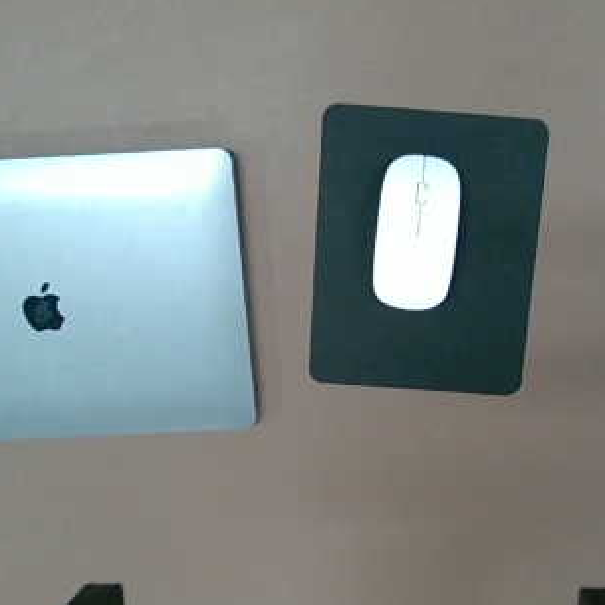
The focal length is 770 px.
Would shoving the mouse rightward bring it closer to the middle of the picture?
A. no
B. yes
A

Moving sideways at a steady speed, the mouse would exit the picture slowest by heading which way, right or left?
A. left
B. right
A

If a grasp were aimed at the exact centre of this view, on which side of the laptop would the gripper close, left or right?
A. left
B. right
B

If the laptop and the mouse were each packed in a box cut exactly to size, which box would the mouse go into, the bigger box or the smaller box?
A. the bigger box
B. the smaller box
B

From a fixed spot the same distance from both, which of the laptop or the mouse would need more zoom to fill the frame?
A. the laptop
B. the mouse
B

